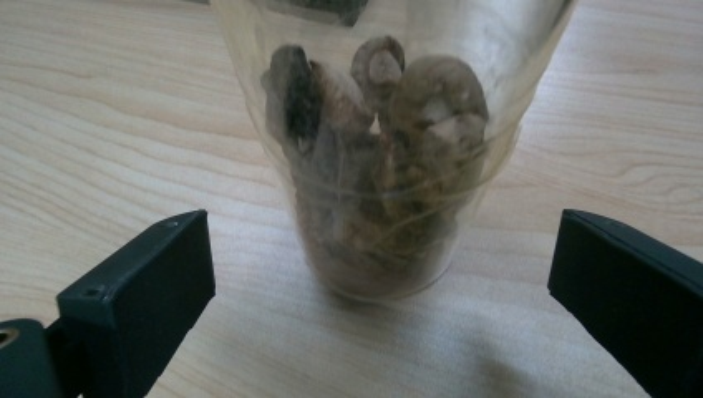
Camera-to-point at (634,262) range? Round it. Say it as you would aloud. seven centimetres
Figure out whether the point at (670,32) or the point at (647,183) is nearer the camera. the point at (647,183)
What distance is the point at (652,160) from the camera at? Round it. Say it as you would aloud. sixteen centimetres
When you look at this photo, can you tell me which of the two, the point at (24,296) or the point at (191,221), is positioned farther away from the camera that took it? the point at (24,296)
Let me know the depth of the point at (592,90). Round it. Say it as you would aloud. eighteen centimetres
